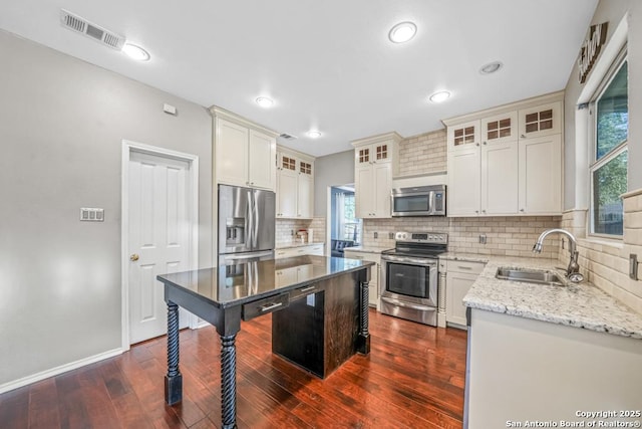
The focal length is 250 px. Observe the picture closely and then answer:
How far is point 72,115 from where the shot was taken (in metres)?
2.21

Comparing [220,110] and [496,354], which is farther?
[220,110]

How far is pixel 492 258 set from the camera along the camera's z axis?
294 cm

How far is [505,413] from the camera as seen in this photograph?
1172mm

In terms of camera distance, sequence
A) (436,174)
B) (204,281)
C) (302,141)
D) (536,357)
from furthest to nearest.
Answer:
(302,141) → (436,174) → (204,281) → (536,357)

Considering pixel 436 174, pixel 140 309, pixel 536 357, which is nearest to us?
pixel 536 357

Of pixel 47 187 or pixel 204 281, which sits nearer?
pixel 204 281

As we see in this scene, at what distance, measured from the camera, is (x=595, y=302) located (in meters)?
1.25

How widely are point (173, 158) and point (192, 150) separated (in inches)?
9.0

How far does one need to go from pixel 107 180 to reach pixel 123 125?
0.58m

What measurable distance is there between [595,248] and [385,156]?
8.93 ft

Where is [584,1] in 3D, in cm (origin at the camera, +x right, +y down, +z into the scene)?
(167, -135, 160)

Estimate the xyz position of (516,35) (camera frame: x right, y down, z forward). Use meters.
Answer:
(1.46, -1.33, 1.88)

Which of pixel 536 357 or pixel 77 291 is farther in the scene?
pixel 77 291

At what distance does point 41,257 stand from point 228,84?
2222mm

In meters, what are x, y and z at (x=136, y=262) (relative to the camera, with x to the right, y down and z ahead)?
(-1.97, 0.52, 2.69)

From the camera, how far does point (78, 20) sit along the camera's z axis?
5.87ft

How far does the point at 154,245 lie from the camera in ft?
9.20

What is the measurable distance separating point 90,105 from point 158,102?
1.95 feet

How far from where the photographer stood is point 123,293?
247 centimetres

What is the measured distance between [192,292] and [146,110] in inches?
87.9

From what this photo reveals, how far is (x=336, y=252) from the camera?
5441 millimetres

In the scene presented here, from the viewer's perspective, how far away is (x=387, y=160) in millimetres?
3953
